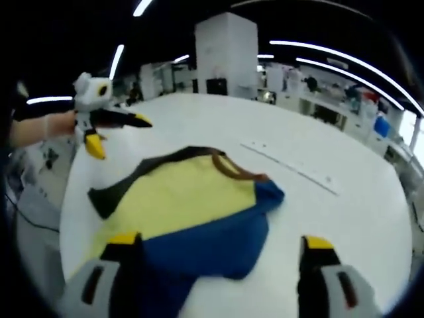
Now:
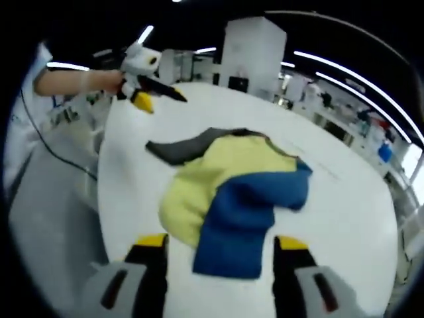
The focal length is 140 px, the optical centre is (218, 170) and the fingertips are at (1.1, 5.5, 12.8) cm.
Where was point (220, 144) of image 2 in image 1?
[144, 185]
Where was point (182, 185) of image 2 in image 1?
[100, 246]
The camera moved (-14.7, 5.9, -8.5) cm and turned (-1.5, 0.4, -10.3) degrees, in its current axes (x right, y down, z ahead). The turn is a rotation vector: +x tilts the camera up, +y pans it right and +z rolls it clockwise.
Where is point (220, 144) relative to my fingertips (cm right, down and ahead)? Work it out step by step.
In image 1: (144, 185)
Lens distortion: too large to triangulate
Depth by eye ≈ 29.8 cm
Right of the camera ≈ 0.4 cm
Down from the camera ≈ -5.7 cm
From the fingertips = (right, down, depth) - fingertips = (0.4, -5.7, 29.8) - (1.1, 5.5, 12.8) = (-0.7, -11.2, 17.0) cm
Between the fingers? no
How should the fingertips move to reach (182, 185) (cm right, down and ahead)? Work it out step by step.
In image 1: (100, 246)
Lens distortion: too large to triangulate
Depth by eye ≈ 21.7 cm
Right of the camera = (x - centre x) * depth / focal length = (182 - 218) * 21.7 / 140 = -5.6 cm
Down from the camera = (y - centre y) * depth / focal length = (185 - 170) * 21.7 / 140 = 2.3 cm
From the fingertips = (right, down, depth) - fingertips = (-5.6, 2.3, 21.7) - (1.1, 5.5, 12.8) = (-6.7, -3.2, 8.9) cm
Between the fingers? no
